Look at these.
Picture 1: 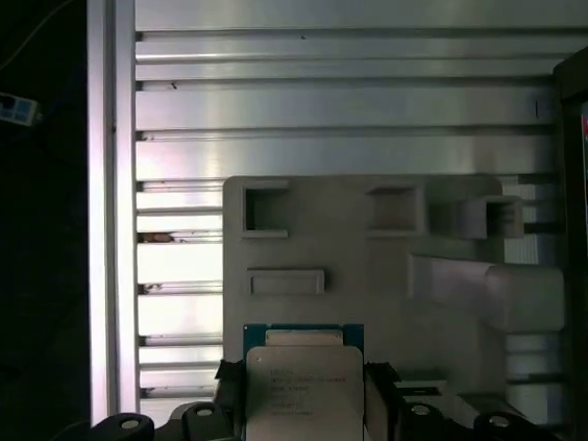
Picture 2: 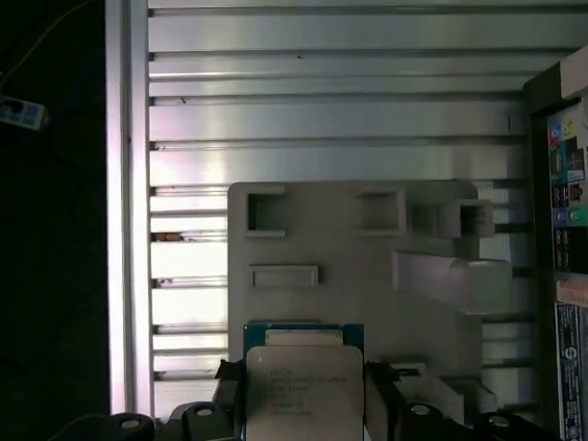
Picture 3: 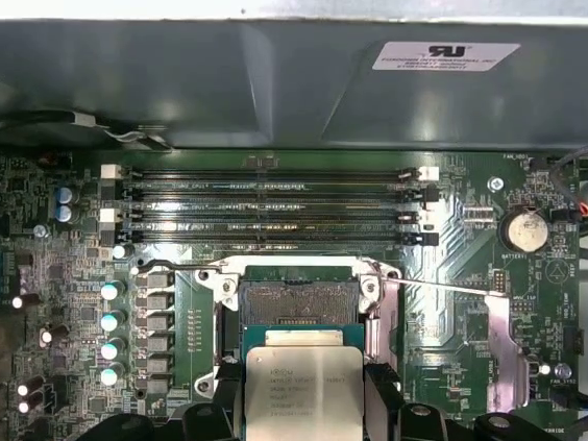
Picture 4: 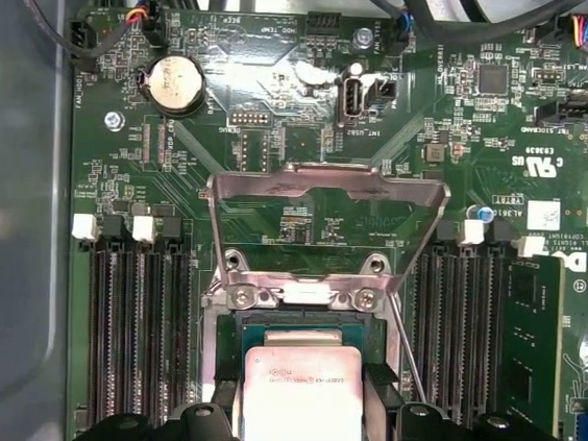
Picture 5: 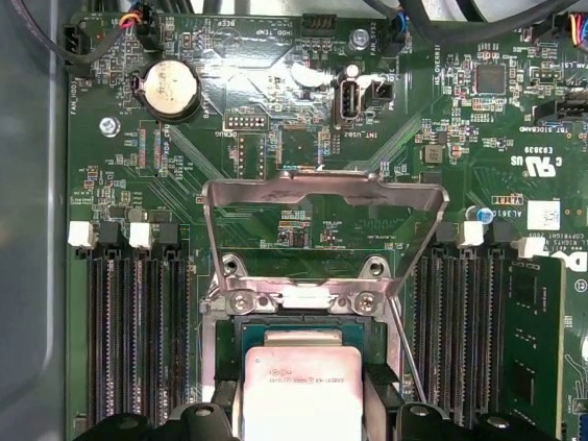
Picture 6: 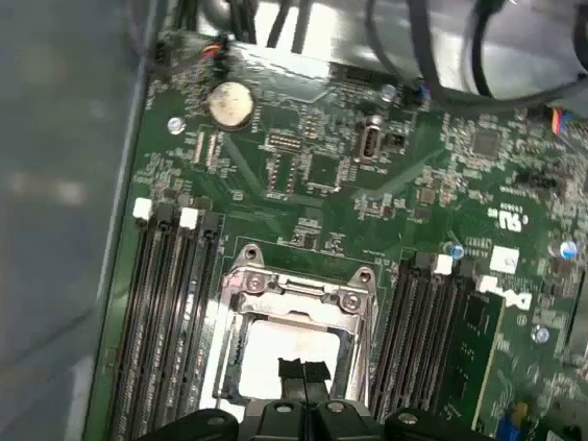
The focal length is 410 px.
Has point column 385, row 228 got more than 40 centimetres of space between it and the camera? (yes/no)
no
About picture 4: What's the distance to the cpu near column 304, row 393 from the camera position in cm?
14.3 centimetres
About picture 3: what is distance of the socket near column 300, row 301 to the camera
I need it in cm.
20.5 centimetres
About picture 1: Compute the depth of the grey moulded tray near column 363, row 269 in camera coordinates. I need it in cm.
31.7 centimetres
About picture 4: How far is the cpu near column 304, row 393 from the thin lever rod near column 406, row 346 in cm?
4.6 centimetres
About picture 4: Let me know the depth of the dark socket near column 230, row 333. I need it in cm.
15.9 centimetres
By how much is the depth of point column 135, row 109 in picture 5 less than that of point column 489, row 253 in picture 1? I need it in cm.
16.9 centimetres
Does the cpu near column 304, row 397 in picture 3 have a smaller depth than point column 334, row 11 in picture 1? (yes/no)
yes
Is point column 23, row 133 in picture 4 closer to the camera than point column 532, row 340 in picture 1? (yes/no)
yes
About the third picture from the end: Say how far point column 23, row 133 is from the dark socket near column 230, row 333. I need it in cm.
10.0 centimetres
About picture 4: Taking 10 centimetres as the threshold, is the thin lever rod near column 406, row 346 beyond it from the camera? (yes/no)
yes
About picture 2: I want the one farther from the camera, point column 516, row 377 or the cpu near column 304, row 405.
point column 516, row 377
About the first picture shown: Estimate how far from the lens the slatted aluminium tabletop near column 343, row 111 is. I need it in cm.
32.6 centimetres
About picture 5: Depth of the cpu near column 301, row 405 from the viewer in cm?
14.6 centimetres
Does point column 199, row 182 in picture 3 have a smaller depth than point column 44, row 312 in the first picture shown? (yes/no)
yes
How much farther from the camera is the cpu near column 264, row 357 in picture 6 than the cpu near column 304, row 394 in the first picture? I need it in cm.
5.3 centimetres
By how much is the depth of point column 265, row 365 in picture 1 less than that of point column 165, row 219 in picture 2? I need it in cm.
21.0 centimetres
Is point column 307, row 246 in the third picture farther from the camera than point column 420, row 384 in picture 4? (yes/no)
yes
